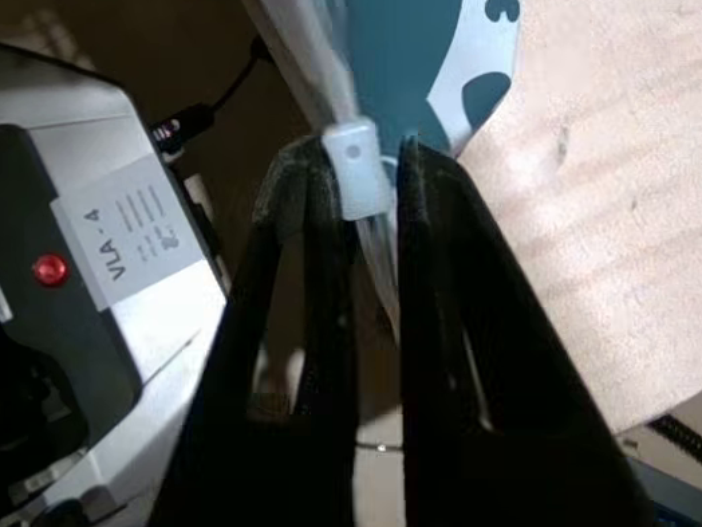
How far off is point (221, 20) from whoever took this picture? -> 99.4 cm
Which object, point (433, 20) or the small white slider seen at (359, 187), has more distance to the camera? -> point (433, 20)
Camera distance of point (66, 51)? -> 98.2 cm
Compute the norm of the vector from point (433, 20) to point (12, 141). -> 64.8 cm
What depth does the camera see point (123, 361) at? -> 71.2 cm
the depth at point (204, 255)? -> 72.0 cm
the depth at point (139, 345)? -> 71.4 cm
